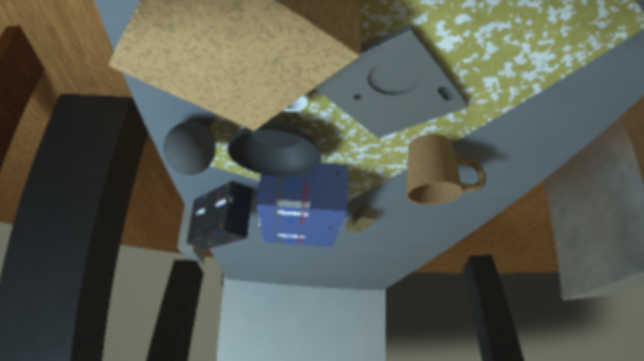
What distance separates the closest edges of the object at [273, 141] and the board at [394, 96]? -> 2.0 inches.
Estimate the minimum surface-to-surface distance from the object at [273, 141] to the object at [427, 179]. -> 4.3 inches.
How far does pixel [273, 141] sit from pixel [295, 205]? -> 3.6 inches.
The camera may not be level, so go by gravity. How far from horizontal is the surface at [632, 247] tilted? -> 90°.
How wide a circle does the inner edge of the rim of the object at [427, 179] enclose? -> 2.6 inches.
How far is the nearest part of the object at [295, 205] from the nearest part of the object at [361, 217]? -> 1.7 inches.
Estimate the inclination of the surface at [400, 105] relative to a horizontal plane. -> 0°.
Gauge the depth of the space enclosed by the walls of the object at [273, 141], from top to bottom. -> 1.2 inches.
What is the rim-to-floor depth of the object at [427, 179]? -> 2.4 inches.
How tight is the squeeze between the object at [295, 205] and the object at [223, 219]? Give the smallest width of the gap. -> 0.8 inches.
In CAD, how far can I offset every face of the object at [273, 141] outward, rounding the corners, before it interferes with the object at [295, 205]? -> 0.3 inches.
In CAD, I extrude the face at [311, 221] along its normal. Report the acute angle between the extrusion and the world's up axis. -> 0°.
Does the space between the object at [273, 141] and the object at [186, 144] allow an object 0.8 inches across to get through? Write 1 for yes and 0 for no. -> 0
